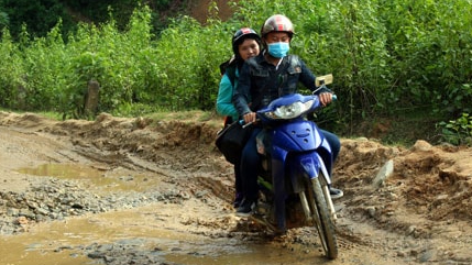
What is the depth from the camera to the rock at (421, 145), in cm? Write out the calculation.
Edges: (412, 146), (433, 147)
Actual size parallel to the image plane ≈ 21.9 cm
Size in pixels = sqrt((433 - 412)^2 + (147 - 146)^2) = 21 px
Focal length ≈ 670 px
Distance = focal length * actual size / size in pixels = 670 * 21.9 / 21 = 698.7 cm
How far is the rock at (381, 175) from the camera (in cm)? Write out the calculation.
Edges: (393, 161), (372, 186)
Actual size parallel to the image plane ≈ 33.5 cm
Size in pixels = sqrt((393 - 372)^2 + (186 - 161)^2) = 33 px
Distance = focal length * actual size / size in pixels = 670 * 33.5 / 33 = 680.2 cm
